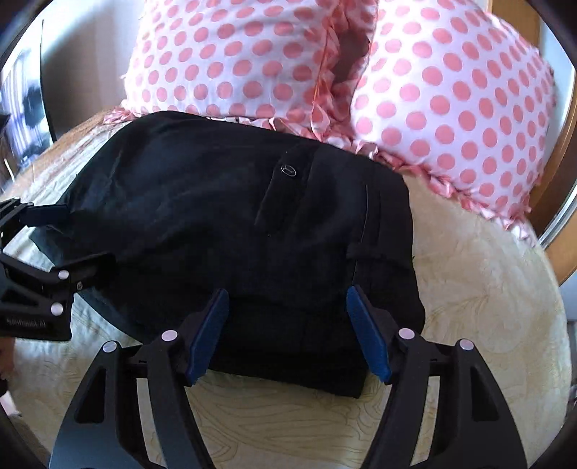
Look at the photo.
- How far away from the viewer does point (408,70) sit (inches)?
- Close to 8.0in.
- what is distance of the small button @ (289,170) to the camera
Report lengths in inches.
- 7.0in, roughly.
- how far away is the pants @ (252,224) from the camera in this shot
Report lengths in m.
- Roughly 0.141m.
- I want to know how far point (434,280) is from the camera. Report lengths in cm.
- Roughly 16.3cm from the viewpoint.
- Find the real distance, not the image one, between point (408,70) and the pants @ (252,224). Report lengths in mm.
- Estimated: 285mm.
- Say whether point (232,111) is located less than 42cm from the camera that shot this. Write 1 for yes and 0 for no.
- 1
